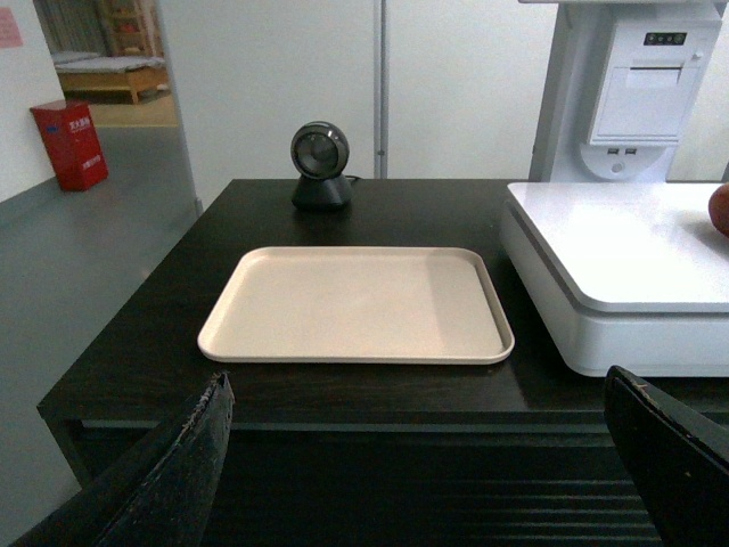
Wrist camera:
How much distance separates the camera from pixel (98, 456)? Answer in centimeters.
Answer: 40.8 centimeters
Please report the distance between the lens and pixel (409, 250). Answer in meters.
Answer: 0.606 meters
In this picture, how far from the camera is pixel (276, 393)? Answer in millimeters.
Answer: 394 millimeters
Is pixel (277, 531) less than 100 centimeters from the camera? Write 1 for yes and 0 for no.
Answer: 1
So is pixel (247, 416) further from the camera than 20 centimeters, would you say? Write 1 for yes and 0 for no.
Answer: 1
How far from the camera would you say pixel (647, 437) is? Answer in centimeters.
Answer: 8.5 centimeters
